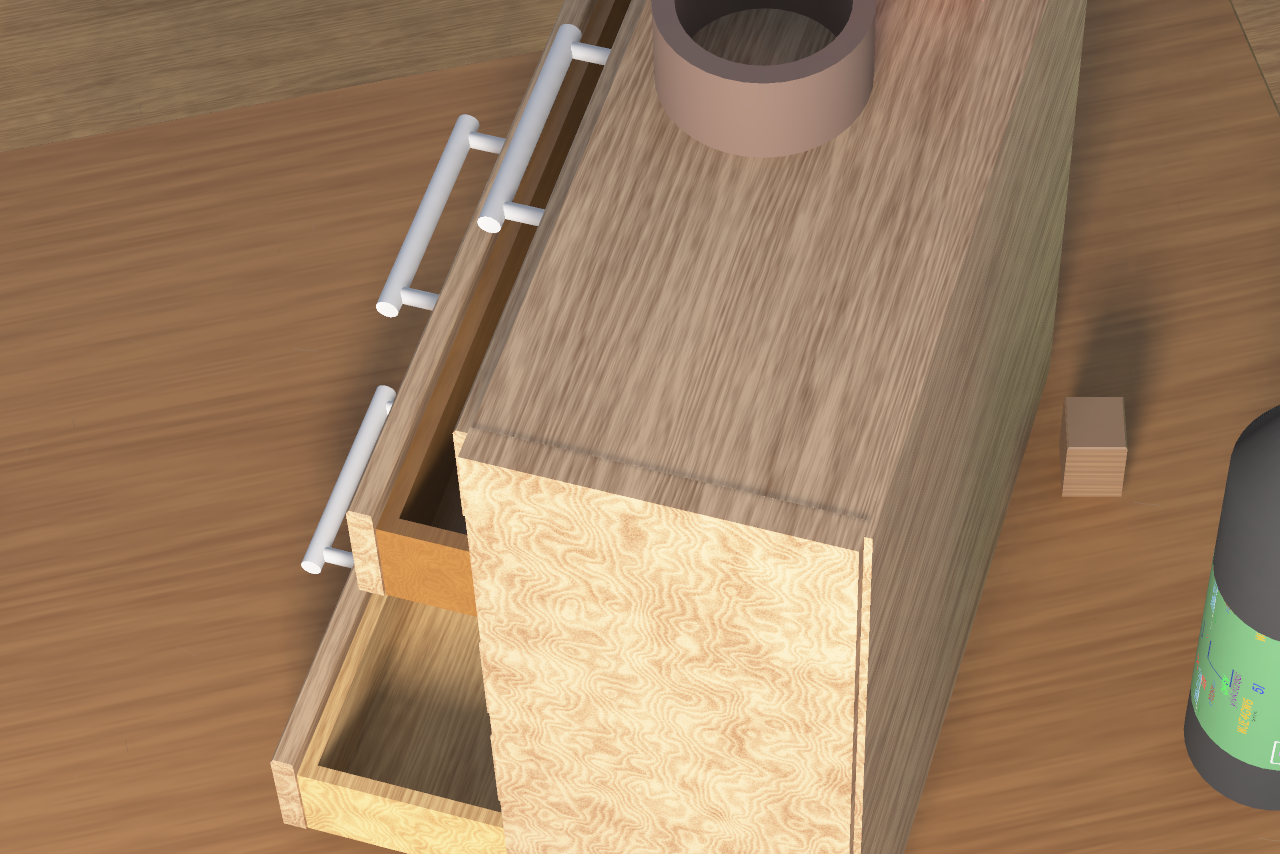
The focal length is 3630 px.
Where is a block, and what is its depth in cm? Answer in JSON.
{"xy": [1093, 446], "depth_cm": 191.5}
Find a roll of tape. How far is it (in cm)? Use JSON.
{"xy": [768, 93], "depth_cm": 151.9}
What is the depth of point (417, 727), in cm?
185.9
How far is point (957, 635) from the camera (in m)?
1.843
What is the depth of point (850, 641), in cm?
148.8
